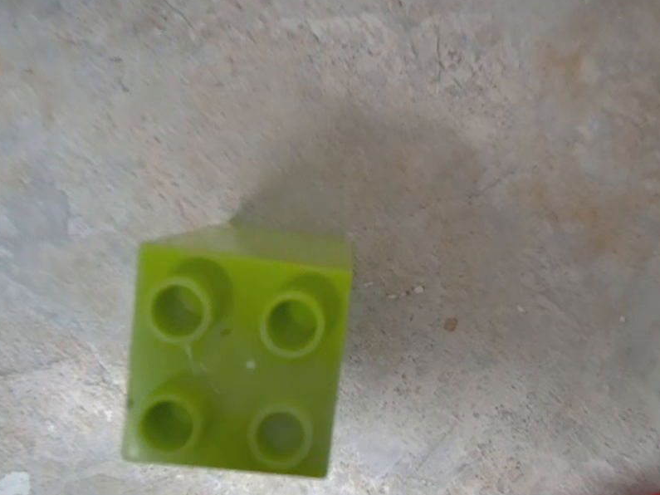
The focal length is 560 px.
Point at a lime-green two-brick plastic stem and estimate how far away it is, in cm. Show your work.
Pixel: (242, 296)
Edge pixels: (132, 338), (342, 357)
Size in pixels = √((342 − 132)² + (357 − 338)²) = 211 px
Physical size ≈ 3.3 cm
Distance from the camera = focal length × physical size ÷ size in pixels = 560 × 3.3 ÷ 211 = 8.8 cm
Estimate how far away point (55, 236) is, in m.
0.139
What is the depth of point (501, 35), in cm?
14.2
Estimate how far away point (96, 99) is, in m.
0.136
